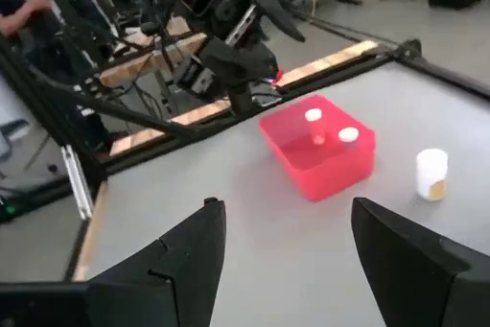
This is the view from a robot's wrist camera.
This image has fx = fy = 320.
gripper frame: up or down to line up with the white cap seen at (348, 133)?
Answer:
Down
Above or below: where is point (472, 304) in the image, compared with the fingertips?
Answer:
Below
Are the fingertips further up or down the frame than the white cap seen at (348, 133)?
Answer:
Down
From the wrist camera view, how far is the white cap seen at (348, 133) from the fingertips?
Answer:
About 0.363 meters
